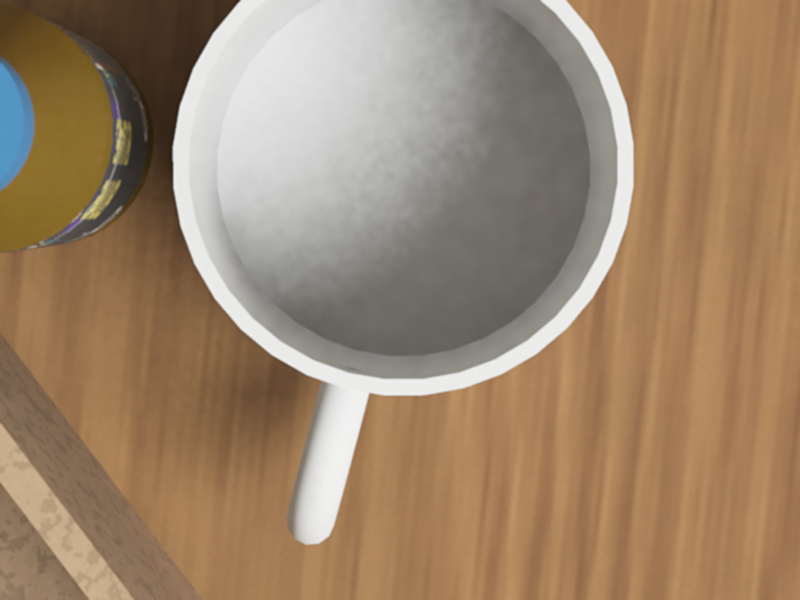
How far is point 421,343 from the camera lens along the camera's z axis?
62.1 cm

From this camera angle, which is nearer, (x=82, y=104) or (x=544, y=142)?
(x=82, y=104)

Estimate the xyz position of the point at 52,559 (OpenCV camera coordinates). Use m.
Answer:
(-0.079, 0.059, 0.624)

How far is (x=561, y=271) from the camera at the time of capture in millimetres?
615

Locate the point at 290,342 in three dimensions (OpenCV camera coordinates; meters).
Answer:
(-0.022, 0.009, 0.552)

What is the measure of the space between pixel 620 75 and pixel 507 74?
2.6 cm

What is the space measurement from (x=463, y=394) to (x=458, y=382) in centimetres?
8.6

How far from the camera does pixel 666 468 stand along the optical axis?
2.052 ft

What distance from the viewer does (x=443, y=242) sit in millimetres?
620

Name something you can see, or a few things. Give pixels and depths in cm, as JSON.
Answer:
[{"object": "mug", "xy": [399, 196], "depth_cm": 61.9}]

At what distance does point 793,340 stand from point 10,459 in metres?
0.185

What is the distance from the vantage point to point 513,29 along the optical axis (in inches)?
24.32

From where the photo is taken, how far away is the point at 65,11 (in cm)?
62.2

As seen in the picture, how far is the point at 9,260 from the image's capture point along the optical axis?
624 mm

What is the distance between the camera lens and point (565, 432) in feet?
2.051

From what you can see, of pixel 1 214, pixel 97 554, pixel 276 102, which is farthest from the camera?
pixel 276 102

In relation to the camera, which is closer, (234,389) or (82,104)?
(82,104)

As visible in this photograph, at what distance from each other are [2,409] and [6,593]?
0.250ft
